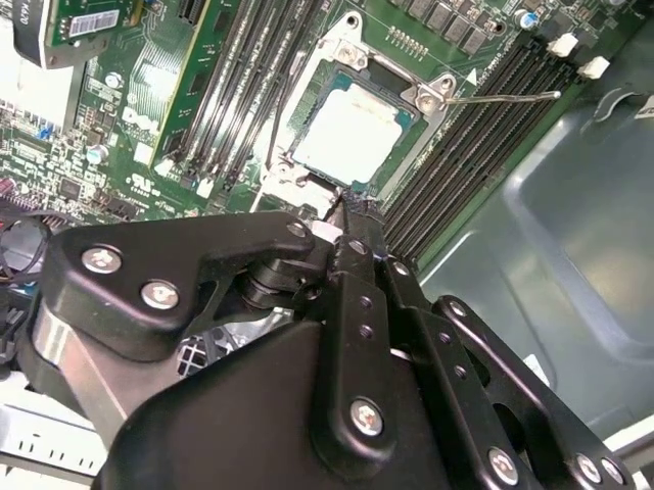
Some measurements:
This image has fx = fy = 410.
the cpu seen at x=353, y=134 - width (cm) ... 4.4
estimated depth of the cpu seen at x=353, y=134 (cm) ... 21.2
